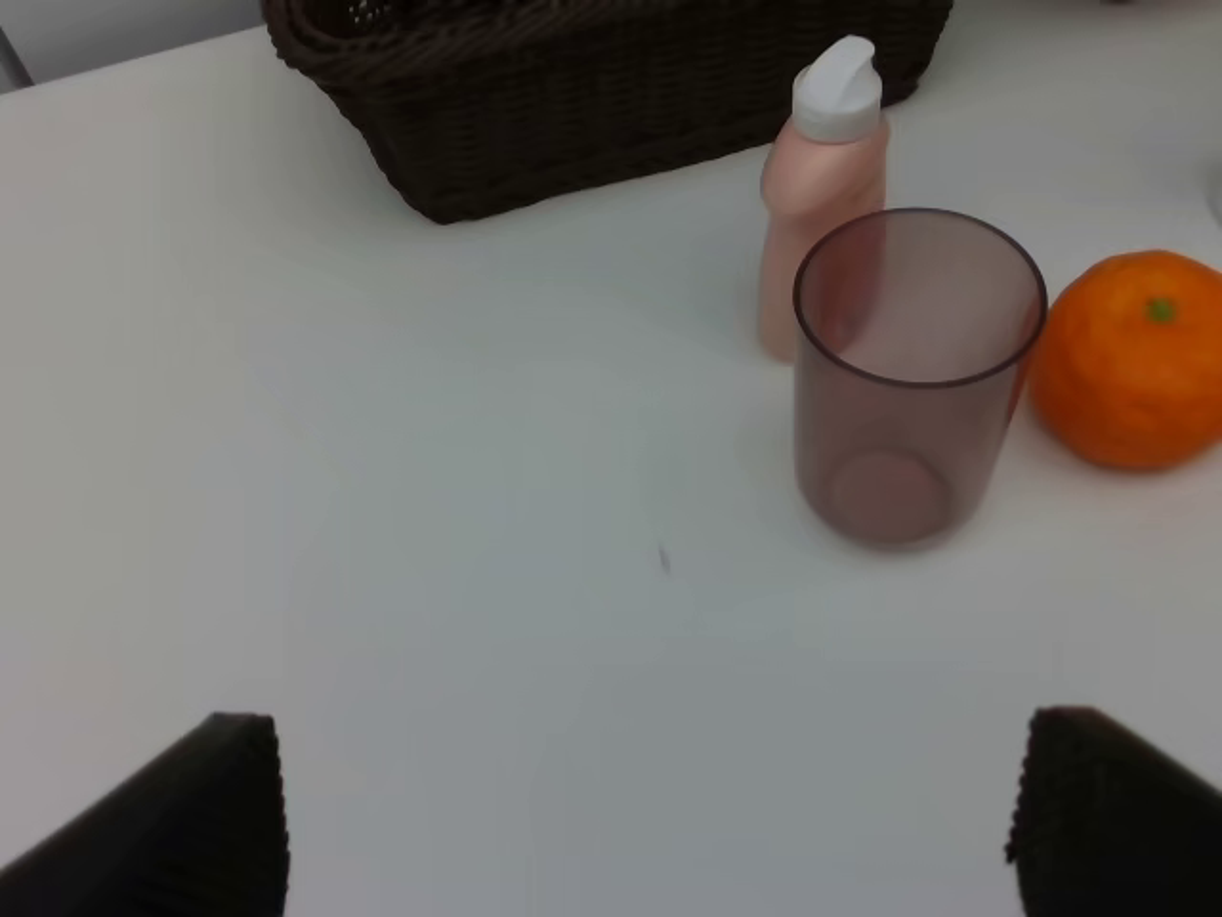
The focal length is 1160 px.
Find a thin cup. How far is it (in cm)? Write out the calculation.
Pixel: (923, 304)
Endpoints: (921, 209), (921, 543)
Size in the image = 543 - 209 = 334 px
Real size ≈ 10.9 cm
Depth = focal length * real size / size in the image = 1160 * 10.9 / 334 = 37.9 cm
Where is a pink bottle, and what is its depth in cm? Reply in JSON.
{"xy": [825, 172], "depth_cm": 38.5}
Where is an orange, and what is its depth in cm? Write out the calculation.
Pixel: (1127, 363)
Endpoints: (1125, 255), (1125, 469)
Size in the image = 469 - 255 = 214 px
Real size ≈ 7.4 cm
Depth = focal length * real size / size in the image = 1160 * 7.4 / 214 = 40.1 cm
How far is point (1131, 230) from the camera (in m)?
0.480
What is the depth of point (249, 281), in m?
0.492
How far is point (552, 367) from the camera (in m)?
0.456
